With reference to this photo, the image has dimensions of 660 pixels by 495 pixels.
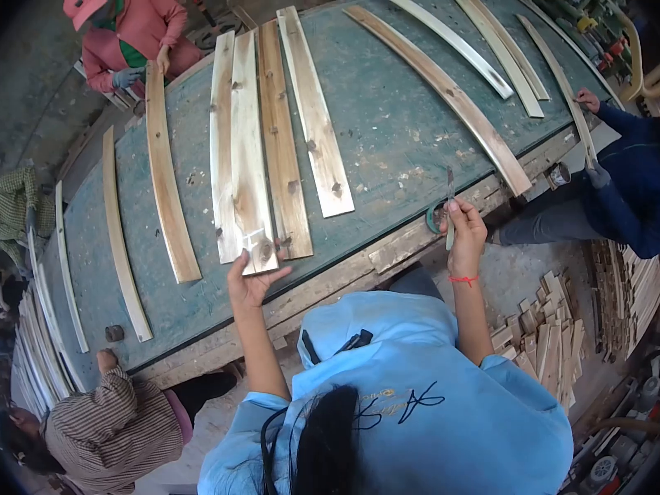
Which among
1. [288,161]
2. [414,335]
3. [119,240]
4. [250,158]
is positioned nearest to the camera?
[414,335]

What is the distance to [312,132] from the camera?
57.3 centimetres

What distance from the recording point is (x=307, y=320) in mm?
543

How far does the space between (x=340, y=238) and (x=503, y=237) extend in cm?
122.8

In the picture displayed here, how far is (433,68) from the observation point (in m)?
0.525

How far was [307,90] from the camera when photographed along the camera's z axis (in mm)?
578

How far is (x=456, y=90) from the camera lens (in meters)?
0.515

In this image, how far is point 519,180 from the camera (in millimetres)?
471

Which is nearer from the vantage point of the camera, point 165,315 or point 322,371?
point 322,371

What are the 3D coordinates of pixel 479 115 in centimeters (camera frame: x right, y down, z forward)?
(37.7, -33.6, 50.1)

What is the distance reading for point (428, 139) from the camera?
0.563m

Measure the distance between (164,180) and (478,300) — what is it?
30.01 inches

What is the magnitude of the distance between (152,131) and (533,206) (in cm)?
204.0

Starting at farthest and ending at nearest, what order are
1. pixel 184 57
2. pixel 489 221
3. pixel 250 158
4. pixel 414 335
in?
pixel 489 221 > pixel 184 57 > pixel 250 158 > pixel 414 335

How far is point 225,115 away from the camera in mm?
604

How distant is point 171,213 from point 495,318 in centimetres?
169.0

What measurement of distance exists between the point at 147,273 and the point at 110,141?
1.866ft

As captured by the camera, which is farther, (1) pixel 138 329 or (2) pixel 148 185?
(2) pixel 148 185

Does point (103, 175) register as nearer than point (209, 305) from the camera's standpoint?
No

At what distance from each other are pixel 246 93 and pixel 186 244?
421mm

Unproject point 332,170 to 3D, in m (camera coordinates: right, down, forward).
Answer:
(0.006, -0.173, 0.558)

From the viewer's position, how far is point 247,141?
1.625ft

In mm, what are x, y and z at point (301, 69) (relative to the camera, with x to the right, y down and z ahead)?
(-79, -495, 581)
